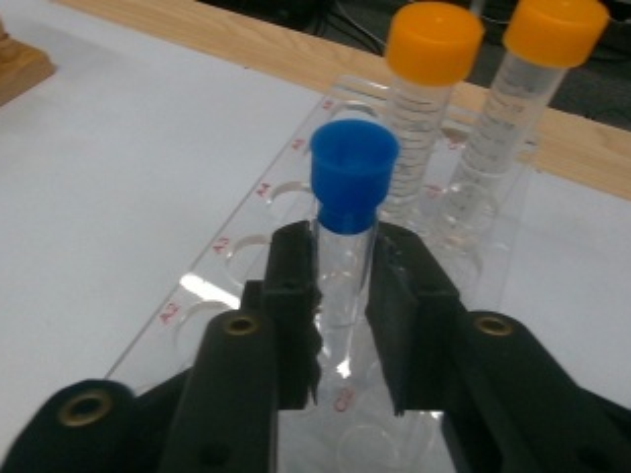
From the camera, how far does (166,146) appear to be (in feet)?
0.813

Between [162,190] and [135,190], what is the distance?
0.049ft

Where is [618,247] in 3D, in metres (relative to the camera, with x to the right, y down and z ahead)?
(0.150, 0.005, 0.217)

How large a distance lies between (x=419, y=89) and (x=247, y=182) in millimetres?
141

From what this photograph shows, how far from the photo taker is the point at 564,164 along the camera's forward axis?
11.09 inches

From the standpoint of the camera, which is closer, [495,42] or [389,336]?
[389,336]

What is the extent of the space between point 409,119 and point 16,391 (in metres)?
0.174

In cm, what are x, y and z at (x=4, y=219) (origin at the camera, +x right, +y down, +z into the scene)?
(-15.8, -0.9, 21.1)

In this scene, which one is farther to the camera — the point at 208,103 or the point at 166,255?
the point at 208,103

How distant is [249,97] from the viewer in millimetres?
279

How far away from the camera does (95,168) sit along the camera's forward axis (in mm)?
235

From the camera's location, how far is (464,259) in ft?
0.438

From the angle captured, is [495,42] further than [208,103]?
Yes

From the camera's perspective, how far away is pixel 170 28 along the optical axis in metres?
0.370

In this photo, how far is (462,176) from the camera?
139 millimetres

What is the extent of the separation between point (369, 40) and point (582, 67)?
0.723m

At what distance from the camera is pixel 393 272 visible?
3.20 inches

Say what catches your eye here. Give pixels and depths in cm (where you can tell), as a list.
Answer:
- blue-capped tube (353, 211): 7.2 cm
- clear rack (206, 267)
